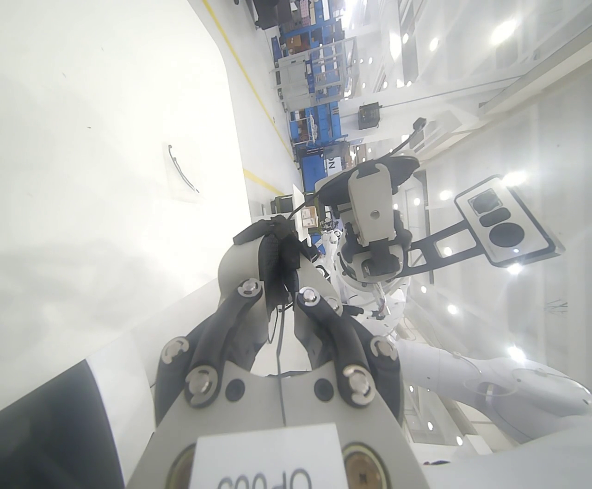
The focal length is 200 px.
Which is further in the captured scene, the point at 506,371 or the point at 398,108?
the point at 398,108

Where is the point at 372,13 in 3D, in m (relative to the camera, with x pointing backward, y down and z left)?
(-4.608, -5.113, -1.953)

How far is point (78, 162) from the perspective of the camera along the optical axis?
0.21m

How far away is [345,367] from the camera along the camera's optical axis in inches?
2.53

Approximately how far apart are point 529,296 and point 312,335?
18.148 ft

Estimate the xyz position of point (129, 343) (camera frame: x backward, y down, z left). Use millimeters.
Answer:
(-564, 274, 425)

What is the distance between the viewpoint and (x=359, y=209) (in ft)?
0.39

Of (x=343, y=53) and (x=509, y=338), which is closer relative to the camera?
(x=509, y=338)

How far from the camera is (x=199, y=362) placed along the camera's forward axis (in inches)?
2.57

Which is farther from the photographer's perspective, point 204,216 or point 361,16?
point 361,16

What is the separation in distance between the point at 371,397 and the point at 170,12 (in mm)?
619

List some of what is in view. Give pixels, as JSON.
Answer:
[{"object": "spare black zip tie", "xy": [181, 172]}]

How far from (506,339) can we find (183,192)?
589.9cm

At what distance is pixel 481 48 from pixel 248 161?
15.296ft

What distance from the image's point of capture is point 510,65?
345.1cm

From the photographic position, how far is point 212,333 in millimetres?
74

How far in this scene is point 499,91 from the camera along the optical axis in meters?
3.79

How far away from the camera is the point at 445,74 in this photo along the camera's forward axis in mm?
4206
